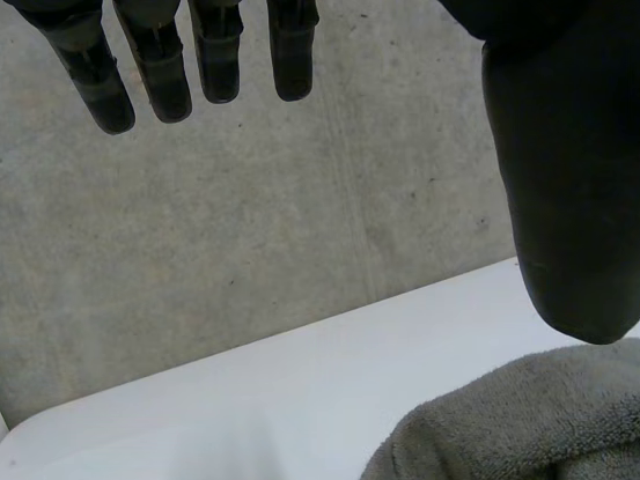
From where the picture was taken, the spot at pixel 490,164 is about 74.8 cm away.
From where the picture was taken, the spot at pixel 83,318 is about 62.9 cm away.
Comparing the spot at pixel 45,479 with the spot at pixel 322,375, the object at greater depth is the spot at pixel 322,375.
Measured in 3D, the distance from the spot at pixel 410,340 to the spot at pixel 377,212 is 20.7 cm.
